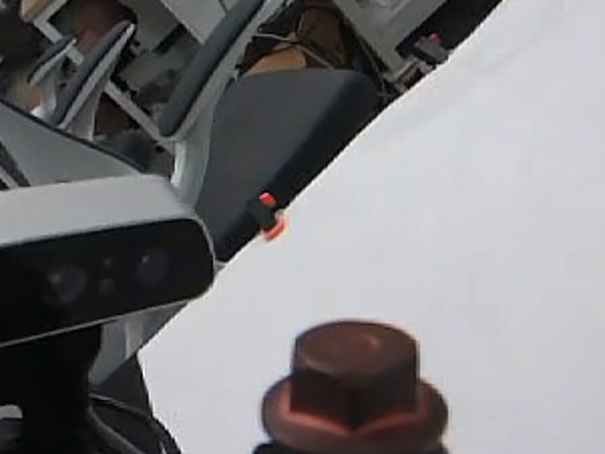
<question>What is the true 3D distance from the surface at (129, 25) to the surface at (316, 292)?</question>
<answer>1538 mm</answer>
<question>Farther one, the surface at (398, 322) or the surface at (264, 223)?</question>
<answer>the surface at (264, 223)</answer>
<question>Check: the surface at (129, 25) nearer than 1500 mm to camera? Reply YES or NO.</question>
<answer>NO</answer>
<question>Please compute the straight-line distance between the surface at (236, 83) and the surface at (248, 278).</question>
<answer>1449 mm</answer>
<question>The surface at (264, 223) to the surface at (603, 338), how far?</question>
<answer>333 mm</answer>
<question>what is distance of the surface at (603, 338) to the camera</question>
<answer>396 mm</answer>
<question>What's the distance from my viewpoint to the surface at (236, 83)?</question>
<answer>2067 mm</answer>
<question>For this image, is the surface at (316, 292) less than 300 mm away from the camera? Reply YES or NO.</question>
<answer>NO</answer>
